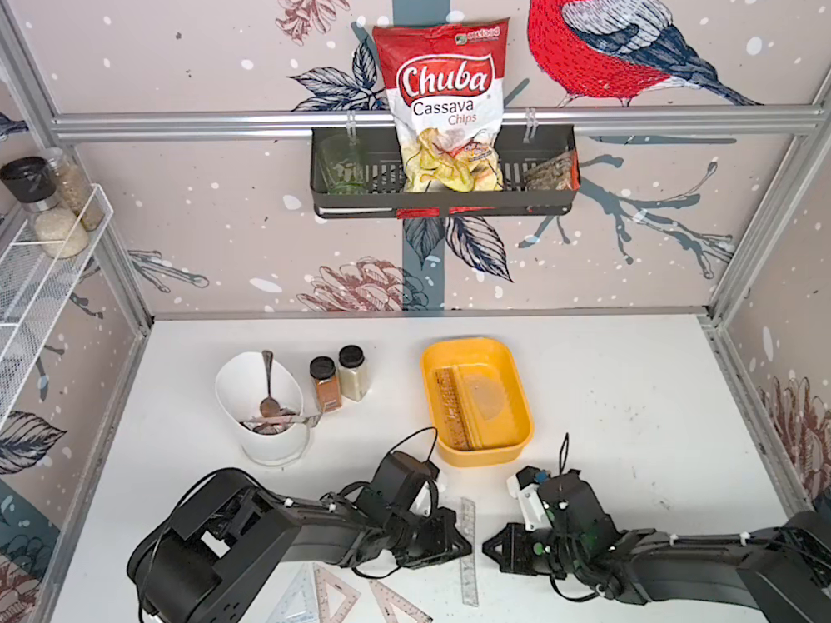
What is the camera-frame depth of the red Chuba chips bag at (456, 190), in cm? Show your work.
Edge pixels: (408, 194), (504, 186)
Actual size ≈ 14.3 cm
Apparent size = sqrt((504 - 408)^2 + (194 - 186)^2) = 96 px
Focal length ≈ 610 px
Distance = focal length * actual size / apparent size = 610 * 14.3 / 96 = 90.9 cm
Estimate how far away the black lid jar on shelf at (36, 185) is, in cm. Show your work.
Edge pixels: (15, 159), (56, 211)
Actual size ≈ 8.4 cm
Apparent size = sqrt((56 - 15)^2 + (211 - 159)^2) = 66 px
Distance = focal length * actual size / apparent size = 610 * 8.4 / 66 = 77.6 cm
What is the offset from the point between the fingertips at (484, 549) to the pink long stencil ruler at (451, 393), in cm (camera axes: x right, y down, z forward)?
-3.3, -22.4, 18.7
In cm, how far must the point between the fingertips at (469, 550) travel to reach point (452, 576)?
4.5
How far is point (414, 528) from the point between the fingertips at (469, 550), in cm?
14.0
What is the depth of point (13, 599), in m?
0.877
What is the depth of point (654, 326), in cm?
121.3
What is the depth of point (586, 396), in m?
1.106
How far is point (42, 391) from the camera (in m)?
0.961
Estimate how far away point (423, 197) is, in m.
0.886
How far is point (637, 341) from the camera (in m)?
1.191
